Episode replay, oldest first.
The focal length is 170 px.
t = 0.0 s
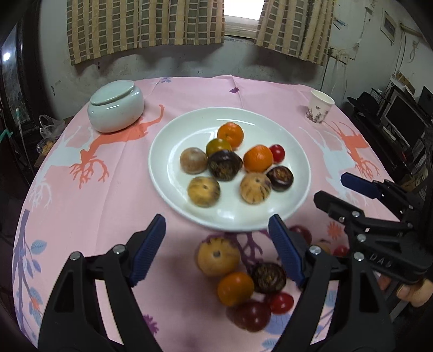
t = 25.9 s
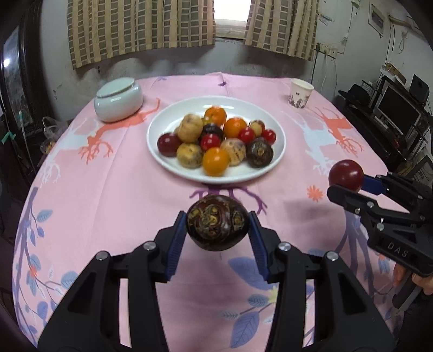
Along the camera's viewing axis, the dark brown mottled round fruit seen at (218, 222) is 10 centimeters out.
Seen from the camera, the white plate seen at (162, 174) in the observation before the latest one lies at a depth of 23 centimeters.
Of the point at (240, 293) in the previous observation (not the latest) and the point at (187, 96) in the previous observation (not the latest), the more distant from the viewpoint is the point at (187, 96) in the previous observation (not the latest).
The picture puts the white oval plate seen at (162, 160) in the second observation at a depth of 25 centimeters.
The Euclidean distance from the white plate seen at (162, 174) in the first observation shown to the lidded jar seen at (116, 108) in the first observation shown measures 18 centimeters.
